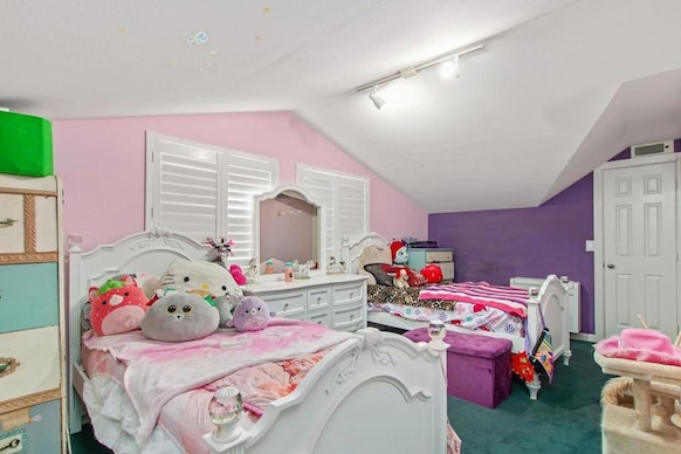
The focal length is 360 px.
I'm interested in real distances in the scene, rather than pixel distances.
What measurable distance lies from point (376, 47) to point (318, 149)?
205 cm

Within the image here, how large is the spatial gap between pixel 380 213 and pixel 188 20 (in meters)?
3.61

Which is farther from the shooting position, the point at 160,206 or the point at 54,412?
the point at 160,206

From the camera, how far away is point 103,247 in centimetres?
232

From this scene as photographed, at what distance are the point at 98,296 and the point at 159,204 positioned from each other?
2.85 ft

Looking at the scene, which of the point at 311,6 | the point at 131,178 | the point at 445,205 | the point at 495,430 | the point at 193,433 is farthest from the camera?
the point at 445,205

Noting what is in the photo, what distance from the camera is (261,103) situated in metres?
2.78

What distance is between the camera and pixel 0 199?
156 cm

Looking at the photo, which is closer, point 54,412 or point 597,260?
point 54,412

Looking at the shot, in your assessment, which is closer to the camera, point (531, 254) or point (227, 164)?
point (227, 164)

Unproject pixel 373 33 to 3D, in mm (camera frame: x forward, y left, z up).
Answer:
(1662, -156, 898)

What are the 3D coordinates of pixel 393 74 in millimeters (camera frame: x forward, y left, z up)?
(2526, -378, 1079)

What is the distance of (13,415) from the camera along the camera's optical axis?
158 cm

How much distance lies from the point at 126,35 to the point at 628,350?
2.51 m

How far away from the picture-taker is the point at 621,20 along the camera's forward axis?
2029mm

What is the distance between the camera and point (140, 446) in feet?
3.95

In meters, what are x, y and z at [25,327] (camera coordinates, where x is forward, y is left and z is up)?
(1.62, 1.43, -0.45)

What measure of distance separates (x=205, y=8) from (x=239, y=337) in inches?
57.4

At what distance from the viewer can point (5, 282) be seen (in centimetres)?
158

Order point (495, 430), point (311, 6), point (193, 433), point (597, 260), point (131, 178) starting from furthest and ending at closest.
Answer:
point (597, 260) → point (131, 178) → point (495, 430) → point (311, 6) → point (193, 433)

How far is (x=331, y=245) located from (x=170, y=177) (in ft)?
5.93

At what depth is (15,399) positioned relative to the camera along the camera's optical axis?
1.59 meters

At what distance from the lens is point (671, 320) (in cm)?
358
